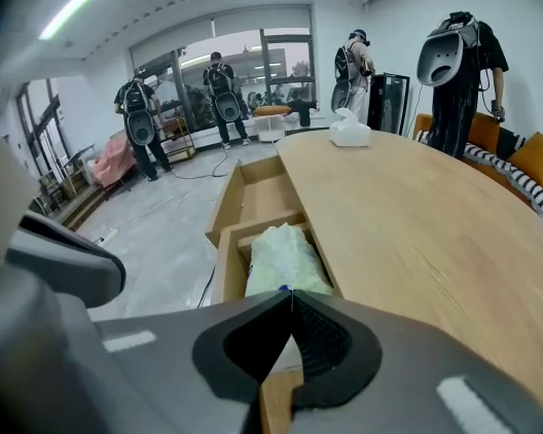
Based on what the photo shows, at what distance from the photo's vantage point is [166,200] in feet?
4.449

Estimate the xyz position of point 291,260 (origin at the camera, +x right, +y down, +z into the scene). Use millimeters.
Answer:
(17, 38, 131)

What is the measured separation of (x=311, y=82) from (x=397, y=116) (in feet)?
5.710

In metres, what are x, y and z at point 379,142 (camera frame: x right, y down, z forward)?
(0.315, -0.223, 0.363)

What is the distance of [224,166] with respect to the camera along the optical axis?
1795 mm

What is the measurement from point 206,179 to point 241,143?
4.807ft

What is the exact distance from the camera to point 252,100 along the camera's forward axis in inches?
99.69

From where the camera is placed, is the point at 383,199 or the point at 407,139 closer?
the point at 383,199

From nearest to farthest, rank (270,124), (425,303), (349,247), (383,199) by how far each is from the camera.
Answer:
1. (425,303)
2. (349,247)
3. (383,199)
4. (270,124)

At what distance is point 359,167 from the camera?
24.7 cm

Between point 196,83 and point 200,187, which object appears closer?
point 200,187

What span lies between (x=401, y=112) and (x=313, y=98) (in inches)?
66.22

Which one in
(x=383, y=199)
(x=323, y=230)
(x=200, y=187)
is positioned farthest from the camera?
(x=200, y=187)

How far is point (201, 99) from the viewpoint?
8.033ft

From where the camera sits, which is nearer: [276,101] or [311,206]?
[311,206]

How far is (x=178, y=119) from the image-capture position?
94.67 inches

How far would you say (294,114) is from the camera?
250.5cm

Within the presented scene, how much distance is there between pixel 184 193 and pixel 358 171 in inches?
58.70

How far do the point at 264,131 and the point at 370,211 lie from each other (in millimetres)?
2563

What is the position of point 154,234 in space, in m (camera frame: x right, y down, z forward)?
(-0.803, 0.123, 0.956)

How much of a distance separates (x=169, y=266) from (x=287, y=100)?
3.184 metres

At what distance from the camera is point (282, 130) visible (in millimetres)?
2354

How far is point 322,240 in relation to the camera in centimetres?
13.7
